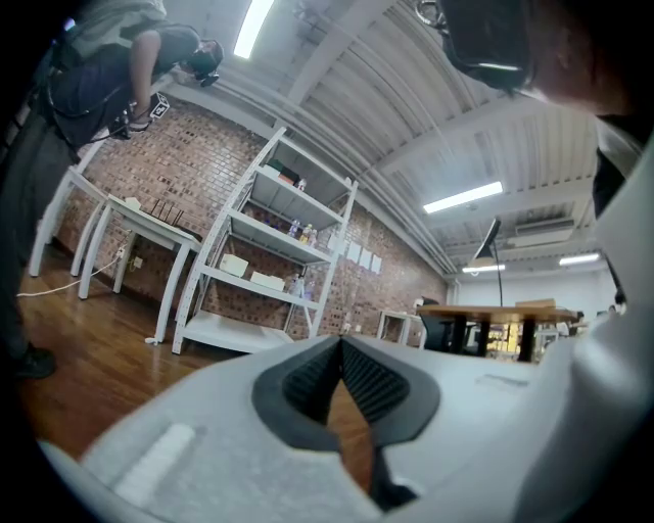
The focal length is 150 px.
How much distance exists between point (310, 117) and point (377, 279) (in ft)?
8.157

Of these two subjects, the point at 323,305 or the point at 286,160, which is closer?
the point at 323,305

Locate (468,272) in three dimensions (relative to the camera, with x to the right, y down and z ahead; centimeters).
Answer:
(405.8, 35.5, 364.4)

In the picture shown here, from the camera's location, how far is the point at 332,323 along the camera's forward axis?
1.930 metres

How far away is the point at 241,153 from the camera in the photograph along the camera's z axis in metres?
1.435

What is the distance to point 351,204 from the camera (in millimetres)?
1497

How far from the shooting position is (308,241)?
49.56 inches

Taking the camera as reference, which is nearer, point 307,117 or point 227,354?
point 227,354

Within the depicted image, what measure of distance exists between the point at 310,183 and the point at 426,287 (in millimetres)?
3620

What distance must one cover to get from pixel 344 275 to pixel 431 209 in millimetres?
1644

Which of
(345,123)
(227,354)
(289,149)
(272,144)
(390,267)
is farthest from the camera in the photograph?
(390,267)

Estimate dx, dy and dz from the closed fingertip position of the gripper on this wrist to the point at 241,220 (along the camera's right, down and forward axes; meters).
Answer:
(-0.593, -0.318, 0.808)

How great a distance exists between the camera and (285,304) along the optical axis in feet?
5.263

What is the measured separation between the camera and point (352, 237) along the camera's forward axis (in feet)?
7.341

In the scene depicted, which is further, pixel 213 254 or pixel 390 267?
pixel 390 267

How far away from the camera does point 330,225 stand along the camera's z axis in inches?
61.84

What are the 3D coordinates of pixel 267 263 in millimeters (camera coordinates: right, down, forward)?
(-663, 30, 1545)

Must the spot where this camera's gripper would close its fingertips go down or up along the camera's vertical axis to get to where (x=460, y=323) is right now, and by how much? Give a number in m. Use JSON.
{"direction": "down", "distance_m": 0.279}

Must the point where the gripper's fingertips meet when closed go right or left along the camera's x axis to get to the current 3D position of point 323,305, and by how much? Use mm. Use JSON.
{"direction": "left", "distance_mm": 66}

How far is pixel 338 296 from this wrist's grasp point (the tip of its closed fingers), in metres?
1.963

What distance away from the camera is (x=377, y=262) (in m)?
2.508

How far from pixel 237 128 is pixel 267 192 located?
1.150 metres

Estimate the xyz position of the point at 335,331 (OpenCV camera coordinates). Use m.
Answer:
(0.069, 0.951, 1.942)

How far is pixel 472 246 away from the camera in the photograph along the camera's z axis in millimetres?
3057

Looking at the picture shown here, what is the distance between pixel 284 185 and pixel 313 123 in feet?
4.432

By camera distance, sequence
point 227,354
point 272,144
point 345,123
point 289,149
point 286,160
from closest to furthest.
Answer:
point 227,354
point 272,144
point 289,149
point 286,160
point 345,123

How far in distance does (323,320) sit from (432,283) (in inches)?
136.70
